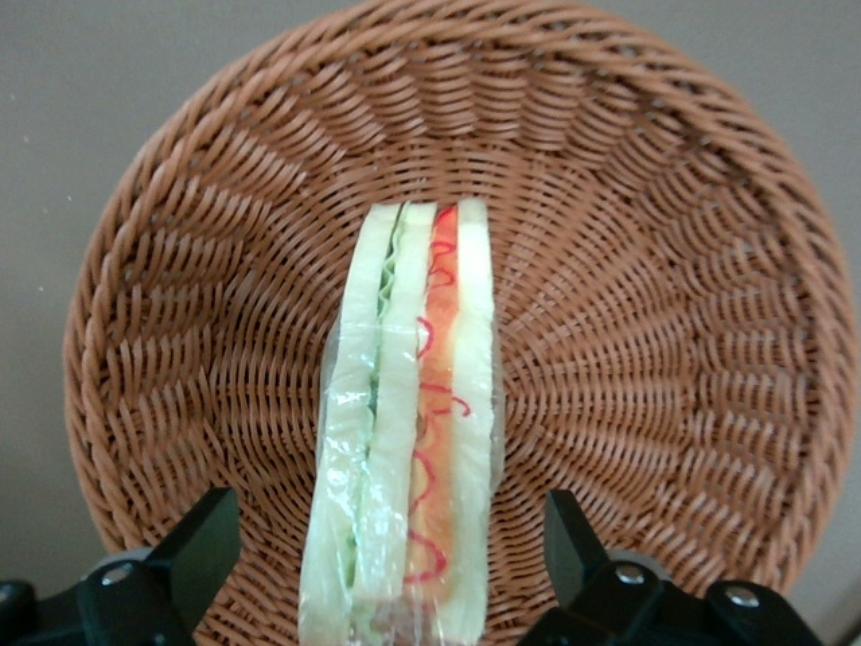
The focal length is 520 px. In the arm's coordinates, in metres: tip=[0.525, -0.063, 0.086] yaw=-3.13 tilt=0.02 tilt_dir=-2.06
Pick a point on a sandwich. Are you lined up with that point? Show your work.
Sandwich: pixel (410, 431)
Going straight down, the gripper lands at: (395, 497)
Error right in the image ≈ 0.005 m
Error up in the image ≈ 0.025 m
Image right, in the arm's axes = (cos(yaw), sin(yaw)) = (cos(-3.13), sin(-3.13)) = (-1.000, -0.012)
Image up, in the arm's axes = (-sin(yaw), cos(yaw)) = (0.012, -1.000)
Move = error right * image right + error up * image up = 0.005 * (-1.000, -0.012) + 0.025 * (0.012, -1.000) = (-0.005, -0.025) m
Target = tip + move = (0.525, -0.063) + (-0.005, -0.025) = (0.520, -0.088) m
Length of the move = sqrt((-0.005)^2 + (-0.025)^2) = 0.025 m
Lined up (within 0.02 m)? 0.025 >= 0.02, so no
